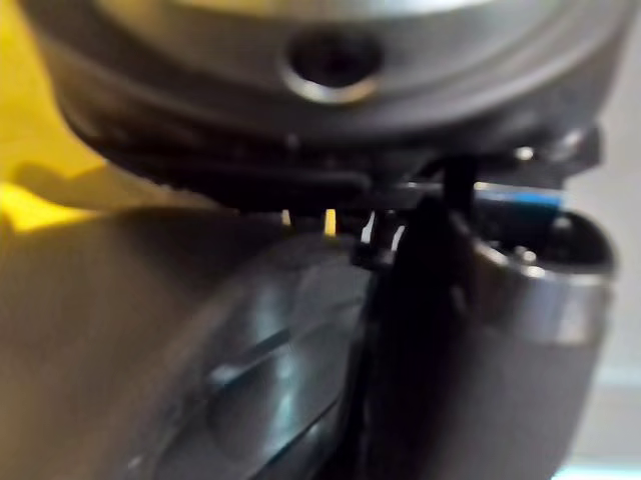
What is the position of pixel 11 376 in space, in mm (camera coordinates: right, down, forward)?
(-68, 25, 61)

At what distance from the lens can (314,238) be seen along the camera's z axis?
0.071 metres

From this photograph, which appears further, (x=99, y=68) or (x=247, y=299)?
(x=247, y=299)

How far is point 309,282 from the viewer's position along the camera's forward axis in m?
0.068

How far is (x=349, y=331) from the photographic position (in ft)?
0.254

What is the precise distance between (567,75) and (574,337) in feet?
0.137

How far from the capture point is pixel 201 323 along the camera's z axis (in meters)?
0.056

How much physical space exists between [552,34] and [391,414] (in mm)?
72

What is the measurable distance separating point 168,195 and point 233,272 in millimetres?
22

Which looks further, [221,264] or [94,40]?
[221,264]

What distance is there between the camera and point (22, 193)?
7.3 cm

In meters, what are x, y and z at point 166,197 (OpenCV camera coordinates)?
(-0.037, -0.013, 0.066)

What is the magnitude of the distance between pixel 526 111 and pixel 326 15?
37 mm

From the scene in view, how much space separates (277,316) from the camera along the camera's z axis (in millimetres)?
68

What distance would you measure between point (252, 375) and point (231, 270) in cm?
2.6

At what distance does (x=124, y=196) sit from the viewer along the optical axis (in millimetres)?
76

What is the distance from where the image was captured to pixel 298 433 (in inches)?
2.93

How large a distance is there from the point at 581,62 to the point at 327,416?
0.286ft

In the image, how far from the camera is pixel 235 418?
7.1cm

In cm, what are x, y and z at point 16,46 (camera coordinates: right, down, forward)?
(-7.3, -4.8, 6.5)
